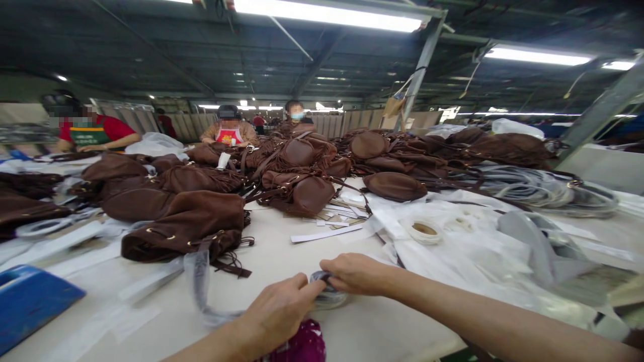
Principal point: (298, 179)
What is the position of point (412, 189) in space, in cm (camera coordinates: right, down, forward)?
(43.0, 5.1, 59.8)

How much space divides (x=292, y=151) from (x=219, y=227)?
0.392 m

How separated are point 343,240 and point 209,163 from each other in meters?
0.705

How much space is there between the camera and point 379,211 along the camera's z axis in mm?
482

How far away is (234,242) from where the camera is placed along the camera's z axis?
389 mm

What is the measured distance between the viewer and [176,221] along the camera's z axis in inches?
14.97

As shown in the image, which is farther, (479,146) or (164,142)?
(164,142)

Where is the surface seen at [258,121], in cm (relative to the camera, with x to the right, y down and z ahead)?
(-190.6, -360.9, 736.0)

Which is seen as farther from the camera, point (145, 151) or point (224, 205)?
point (145, 151)

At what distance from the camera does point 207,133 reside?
1.612 meters

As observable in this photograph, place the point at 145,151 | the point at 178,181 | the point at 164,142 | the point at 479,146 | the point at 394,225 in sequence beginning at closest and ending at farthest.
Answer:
the point at 394,225, the point at 178,181, the point at 479,146, the point at 145,151, the point at 164,142

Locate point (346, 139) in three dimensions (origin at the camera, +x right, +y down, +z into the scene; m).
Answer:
(0.420, -0.476, 1.413)

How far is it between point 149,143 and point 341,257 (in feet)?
5.169

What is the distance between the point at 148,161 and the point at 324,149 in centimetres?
84.5

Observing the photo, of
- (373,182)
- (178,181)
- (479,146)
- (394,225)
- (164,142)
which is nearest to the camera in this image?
(394,225)

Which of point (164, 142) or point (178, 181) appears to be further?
point (164, 142)

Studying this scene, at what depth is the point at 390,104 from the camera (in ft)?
4.351

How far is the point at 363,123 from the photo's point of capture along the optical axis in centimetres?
290.5

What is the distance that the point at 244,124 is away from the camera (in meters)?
1.672

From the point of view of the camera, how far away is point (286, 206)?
1.640 feet

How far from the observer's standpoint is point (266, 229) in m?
0.457

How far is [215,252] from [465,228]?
2.112 feet

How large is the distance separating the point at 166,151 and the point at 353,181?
133.3cm
